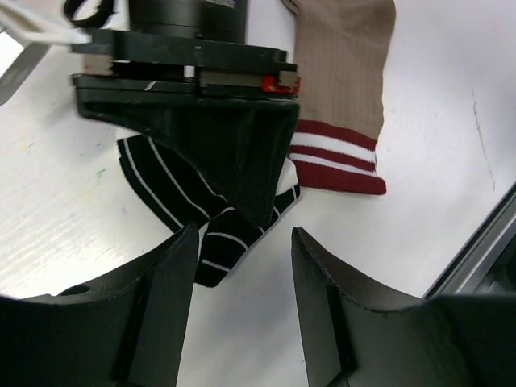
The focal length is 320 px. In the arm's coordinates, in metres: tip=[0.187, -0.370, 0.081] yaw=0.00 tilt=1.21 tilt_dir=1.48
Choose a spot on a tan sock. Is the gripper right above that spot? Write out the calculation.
Tan sock: at (343, 39)
Going straight down, the gripper lands at: (230, 247)
Offset right in the image ≈ 0.093 m
Offset up in the image ≈ 0.185 m
Image right, in the arm's axes = (cos(yaw), sin(yaw)) = (cos(0.00), sin(0.00)) = (1.000, 0.000)
Image up, in the arm's axes = (-sin(yaw), cos(yaw)) = (0.000, 1.000)
Move = offset right × image right + offset up × image up = 0.093 × (1.000, 0.000) + 0.185 × (0.000, 1.000) = (0.093, 0.185) m
New position = tip + move = (0.187, -0.370) + (0.093, 0.185) = (0.280, -0.185) m
Distance to move = √(0.093² + 0.185²) = 0.207 m
Lined up (within 0.02 m)? 0.207 ≥ 0.02, so no
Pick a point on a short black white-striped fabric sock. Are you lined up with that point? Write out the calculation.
Short black white-striped fabric sock: at (230, 237)
Going straight down, the gripper lands at: (230, 247)
Offset right in the image ≈ 0.000 m
Offset up in the image ≈ 0.006 m
Image right, in the arm's axes = (cos(yaw), sin(yaw)) = (cos(0.00), sin(0.00)) = (1.000, 0.000)
Image up, in the arm's axes = (-sin(yaw), cos(yaw)) = (0.000, 1.000)
Move = offset right × image right + offset up × image up = 0.000 × (1.000, 0.000) + 0.006 × (0.000, 1.000) = (0.000, 0.006) m
New position = tip + move = (0.187, -0.370) + (0.000, 0.006) = (0.187, -0.364) m
Distance to move = √(0.000² + 0.006²) = 0.006 m
Lined up (within 0.02 m)? 0.006 < 0.02, so yes
